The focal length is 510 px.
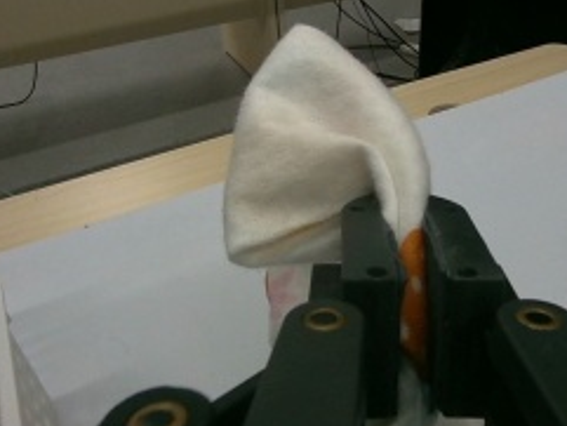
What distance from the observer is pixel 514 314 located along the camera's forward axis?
0.069m

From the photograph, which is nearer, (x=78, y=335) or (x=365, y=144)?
(x=365, y=144)

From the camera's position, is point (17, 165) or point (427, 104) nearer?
point (427, 104)

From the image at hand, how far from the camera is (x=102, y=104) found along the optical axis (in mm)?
2112

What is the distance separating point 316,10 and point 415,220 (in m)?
2.070

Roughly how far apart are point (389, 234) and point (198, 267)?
0.278 m

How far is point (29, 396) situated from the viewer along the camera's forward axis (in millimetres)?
235

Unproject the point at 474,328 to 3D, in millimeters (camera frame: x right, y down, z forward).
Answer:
(30, 18, 77)

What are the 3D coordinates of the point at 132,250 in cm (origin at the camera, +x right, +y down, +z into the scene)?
(-10.4, 2.6, 37.9)

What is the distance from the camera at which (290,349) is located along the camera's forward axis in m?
0.067

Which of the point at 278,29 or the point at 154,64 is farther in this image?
the point at 154,64

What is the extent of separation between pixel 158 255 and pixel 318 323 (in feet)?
1.022

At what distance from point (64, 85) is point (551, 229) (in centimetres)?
225.7

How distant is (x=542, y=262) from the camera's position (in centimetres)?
33.2

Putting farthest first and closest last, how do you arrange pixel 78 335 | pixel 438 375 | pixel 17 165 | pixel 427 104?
1. pixel 17 165
2. pixel 427 104
3. pixel 78 335
4. pixel 438 375

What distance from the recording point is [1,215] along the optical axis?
468mm

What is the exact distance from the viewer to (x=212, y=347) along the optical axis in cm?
30.9

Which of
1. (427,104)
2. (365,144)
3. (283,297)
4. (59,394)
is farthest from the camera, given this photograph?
(427,104)

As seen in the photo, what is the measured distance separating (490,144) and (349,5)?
1819mm

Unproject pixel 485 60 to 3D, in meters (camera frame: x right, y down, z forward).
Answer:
(0.610, -0.462, 1.462)

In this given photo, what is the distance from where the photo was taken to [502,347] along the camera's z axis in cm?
6.7

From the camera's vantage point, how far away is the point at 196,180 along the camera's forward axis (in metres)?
0.478

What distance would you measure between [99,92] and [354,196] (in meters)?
2.241
